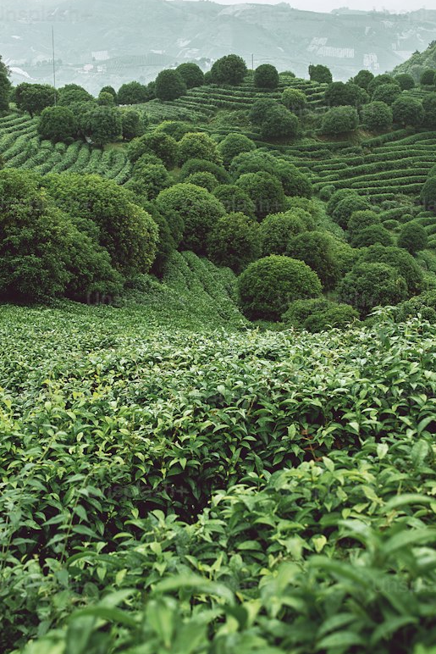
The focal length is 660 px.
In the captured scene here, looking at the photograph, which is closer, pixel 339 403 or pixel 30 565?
pixel 30 565

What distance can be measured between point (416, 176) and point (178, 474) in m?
62.8

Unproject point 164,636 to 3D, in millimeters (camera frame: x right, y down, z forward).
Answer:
(-114, 672, 1346)

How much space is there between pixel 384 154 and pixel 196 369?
6511cm

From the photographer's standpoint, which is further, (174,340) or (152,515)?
(174,340)

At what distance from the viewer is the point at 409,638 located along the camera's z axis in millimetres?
1403

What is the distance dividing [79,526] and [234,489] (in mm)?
732

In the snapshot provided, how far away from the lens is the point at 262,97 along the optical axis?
76306 mm

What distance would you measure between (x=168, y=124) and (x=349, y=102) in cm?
2149

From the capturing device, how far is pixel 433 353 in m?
4.31

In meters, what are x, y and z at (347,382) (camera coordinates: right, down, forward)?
(0.72, 0.32, 3.73)

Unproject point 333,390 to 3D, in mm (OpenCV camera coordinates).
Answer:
(646, 363, 3712)

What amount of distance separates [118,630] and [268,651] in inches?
25.8

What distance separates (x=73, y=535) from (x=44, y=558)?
18 cm

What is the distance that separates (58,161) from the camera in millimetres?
49724

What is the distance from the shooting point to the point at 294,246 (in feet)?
130

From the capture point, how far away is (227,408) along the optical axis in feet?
12.3

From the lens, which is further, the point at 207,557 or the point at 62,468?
the point at 62,468

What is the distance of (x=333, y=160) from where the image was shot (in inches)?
2539

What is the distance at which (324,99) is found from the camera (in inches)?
2928

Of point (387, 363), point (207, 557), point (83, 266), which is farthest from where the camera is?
point (83, 266)

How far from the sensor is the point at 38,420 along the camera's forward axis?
406 centimetres

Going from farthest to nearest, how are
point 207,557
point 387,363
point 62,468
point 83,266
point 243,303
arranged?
point 243,303 > point 83,266 > point 387,363 > point 62,468 > point 207,557
